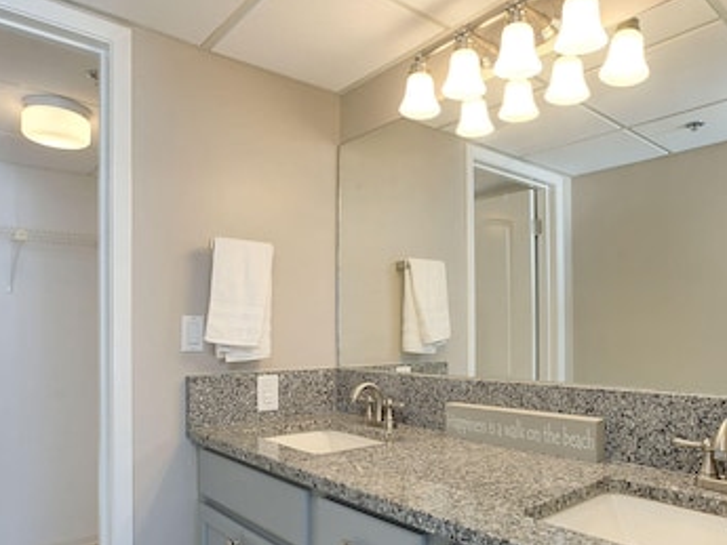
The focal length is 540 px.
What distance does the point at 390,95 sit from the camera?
2.00m

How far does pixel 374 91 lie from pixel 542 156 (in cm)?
75

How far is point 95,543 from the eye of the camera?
3106 mm

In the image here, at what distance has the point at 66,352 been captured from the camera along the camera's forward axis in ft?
10.3

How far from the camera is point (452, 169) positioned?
6.21 feet

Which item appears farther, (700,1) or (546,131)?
(546,131)

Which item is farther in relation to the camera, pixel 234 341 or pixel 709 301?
pixel 234 341

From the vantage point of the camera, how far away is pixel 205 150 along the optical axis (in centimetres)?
190

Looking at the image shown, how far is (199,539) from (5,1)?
1.61 m

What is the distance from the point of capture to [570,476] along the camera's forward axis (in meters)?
1.09

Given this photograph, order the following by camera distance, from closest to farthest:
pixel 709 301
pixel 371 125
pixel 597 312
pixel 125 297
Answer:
pixel 709 301 < pixel 597 312 < pixel 125 297 < pixel 371 125

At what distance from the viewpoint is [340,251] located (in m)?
2.16

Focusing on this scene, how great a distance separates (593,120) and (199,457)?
5.12 feet

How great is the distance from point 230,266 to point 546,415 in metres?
1.10

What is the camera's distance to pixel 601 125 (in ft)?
4.76

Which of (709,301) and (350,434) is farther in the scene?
(350,434)

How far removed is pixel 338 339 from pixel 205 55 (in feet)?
3.50

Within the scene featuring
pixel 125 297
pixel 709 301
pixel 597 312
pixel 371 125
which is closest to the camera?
pixel 709 301

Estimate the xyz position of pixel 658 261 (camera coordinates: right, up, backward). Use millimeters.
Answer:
(746, 25, -1294)

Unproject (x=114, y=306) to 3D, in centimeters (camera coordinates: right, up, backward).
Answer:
(-71, -11, -170)

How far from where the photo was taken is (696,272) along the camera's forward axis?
1.21m

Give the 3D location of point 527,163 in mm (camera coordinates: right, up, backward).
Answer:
(512, 328, -1653)

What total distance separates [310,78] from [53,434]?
2362 millimetres
